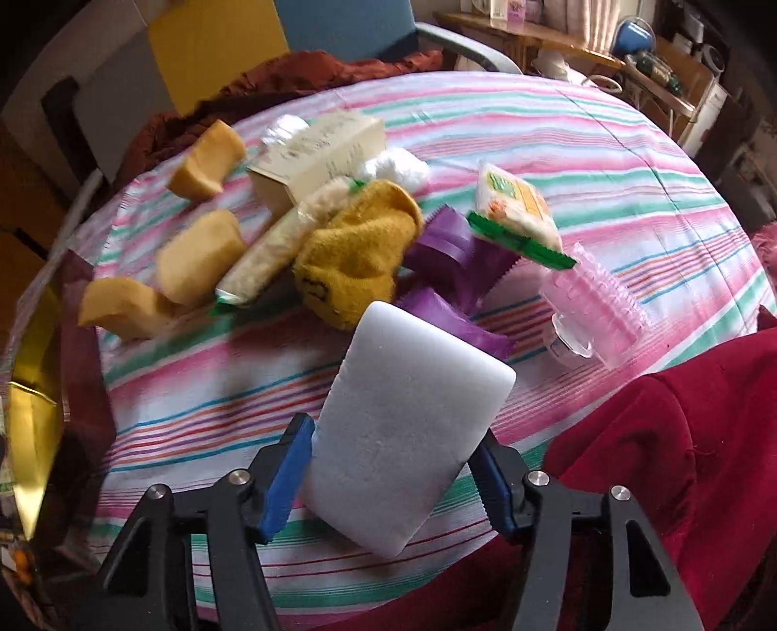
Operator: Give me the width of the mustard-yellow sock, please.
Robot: 4.7 centimetres.
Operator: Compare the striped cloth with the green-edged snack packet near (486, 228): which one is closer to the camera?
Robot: The green-edged snack packet.
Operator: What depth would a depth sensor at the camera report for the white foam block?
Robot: 9.8 centimetres.
